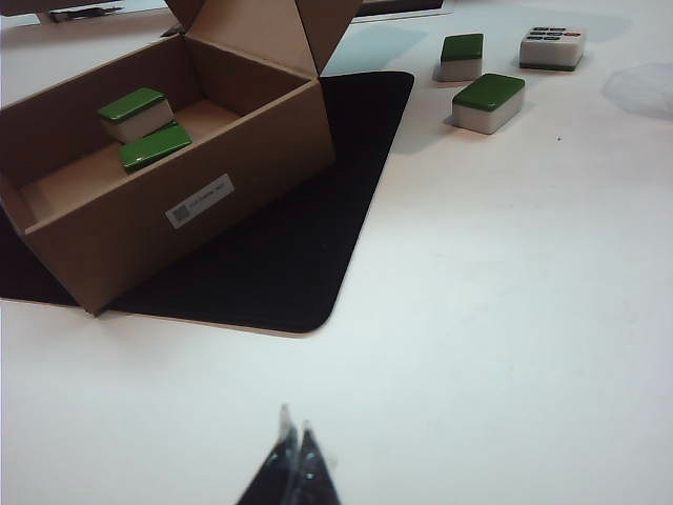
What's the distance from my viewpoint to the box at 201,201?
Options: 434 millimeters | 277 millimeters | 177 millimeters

277 millimeters

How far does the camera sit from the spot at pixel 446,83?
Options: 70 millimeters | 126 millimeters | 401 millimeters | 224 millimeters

401 millimeters

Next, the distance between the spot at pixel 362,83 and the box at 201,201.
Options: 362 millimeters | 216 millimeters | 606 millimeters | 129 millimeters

216 millimeters

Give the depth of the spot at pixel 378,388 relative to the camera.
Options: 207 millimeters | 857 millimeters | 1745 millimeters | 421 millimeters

207 millimeters

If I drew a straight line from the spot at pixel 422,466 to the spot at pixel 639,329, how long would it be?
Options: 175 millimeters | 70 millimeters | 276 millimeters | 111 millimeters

111 millimeters

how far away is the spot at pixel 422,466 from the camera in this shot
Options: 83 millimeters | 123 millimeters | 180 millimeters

180 millimeters

